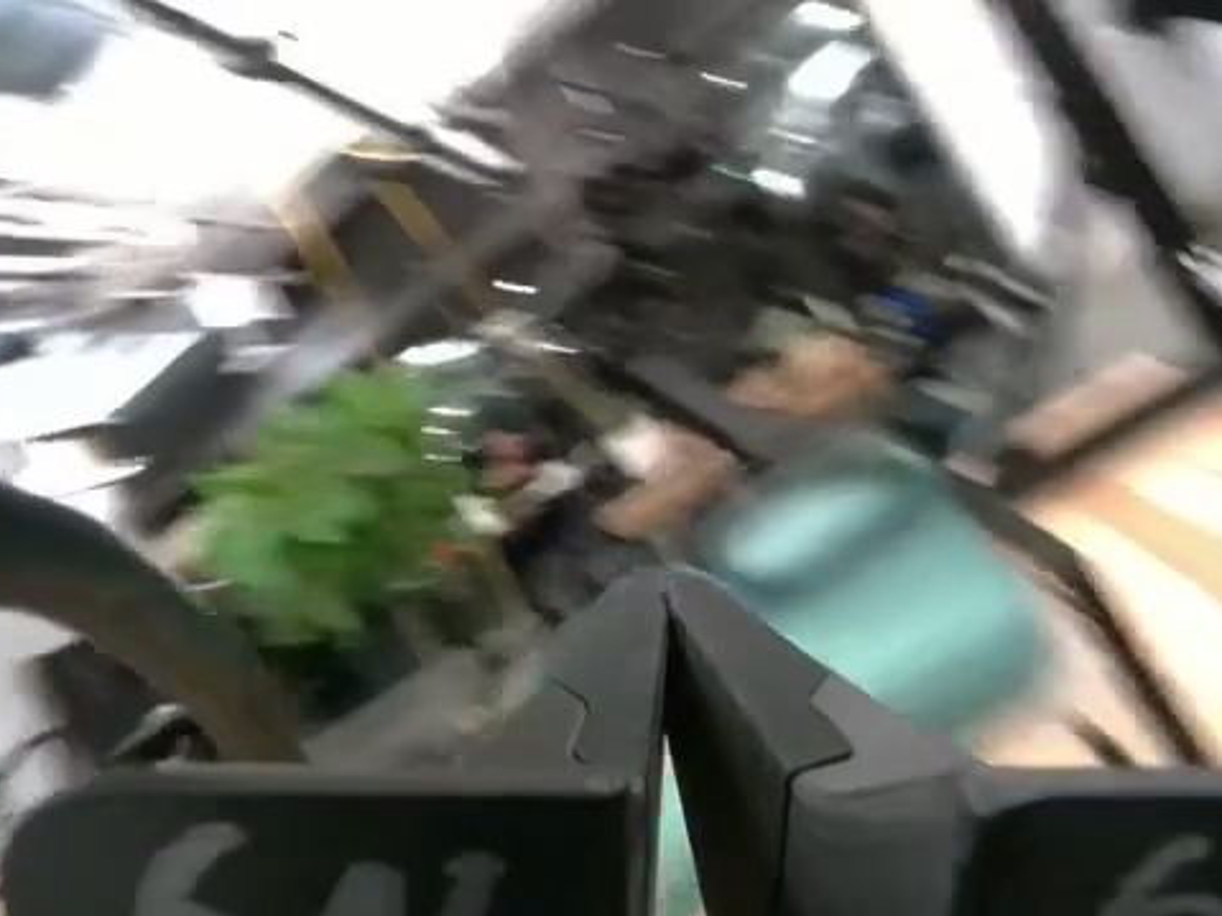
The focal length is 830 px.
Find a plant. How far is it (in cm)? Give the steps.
Pixel: (332, 521)
Opposite edges: (236, 582), (425, 448)
Span in pixels = sqrt((425 - 236)^2 + (582 - 448)^2) = 232 px
Actual span: about 16.2 cm
Depth = focal length * actual span / span in pixels = 830 * 16.2 / 232 = 58.0 cm
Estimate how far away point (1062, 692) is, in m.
0.233
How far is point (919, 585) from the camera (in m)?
0.296
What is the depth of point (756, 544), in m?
0.394
